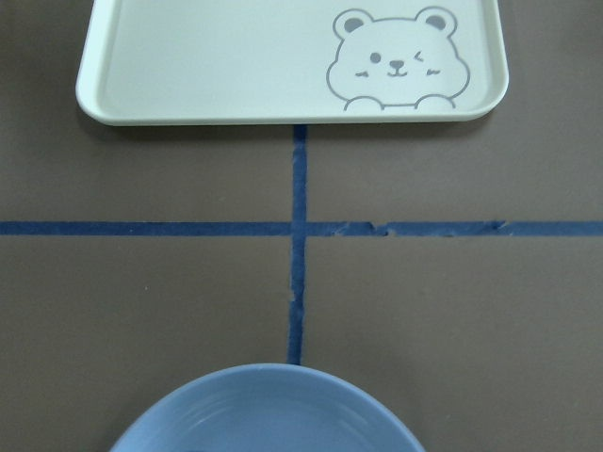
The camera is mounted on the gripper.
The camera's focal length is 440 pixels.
<question>please estimate depth for pixel (155, 258)
Reply in plain English.</question>
<answer>Roughly 0.286 m.</answer>
<question>Find the distance between pixel (92, 192) and pixel (93, 267). Reply in plain English.</question>
<answer>They're about 0.054 m apart.</answer>
<question>Estimate the real-world distance between pixel (155, 258) and pixel (548, 110). Reply in plain English.</question>
<answer>It comes to 0.286 m.</answer>
<question>distance camera pixel (92, 192)
Reply in plain English.</question>
<answer>0.302 m or so.</answer>
<question>Checking: how far is pixel (548, 110) from my camera right now? Reply in plain English.</question>
<answer>Depth: 0.302 m.</answer>
